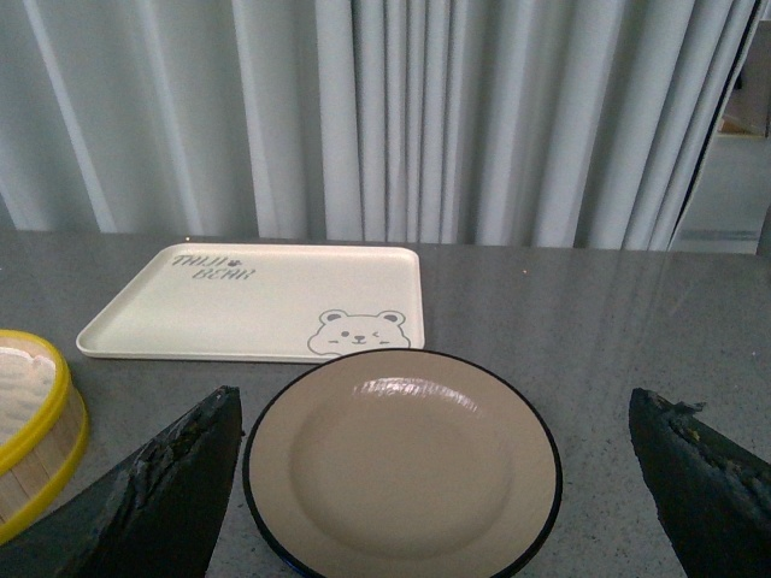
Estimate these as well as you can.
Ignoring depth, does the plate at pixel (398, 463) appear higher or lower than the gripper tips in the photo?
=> Lower
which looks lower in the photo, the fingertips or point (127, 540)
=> Point (127, 540)
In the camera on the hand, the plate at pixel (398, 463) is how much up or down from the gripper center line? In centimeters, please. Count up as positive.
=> -22.8
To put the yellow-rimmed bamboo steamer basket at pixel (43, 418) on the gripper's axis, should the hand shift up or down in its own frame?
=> down
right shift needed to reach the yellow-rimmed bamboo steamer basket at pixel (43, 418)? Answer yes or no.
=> No
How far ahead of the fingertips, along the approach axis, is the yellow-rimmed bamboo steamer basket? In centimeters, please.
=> 17.6
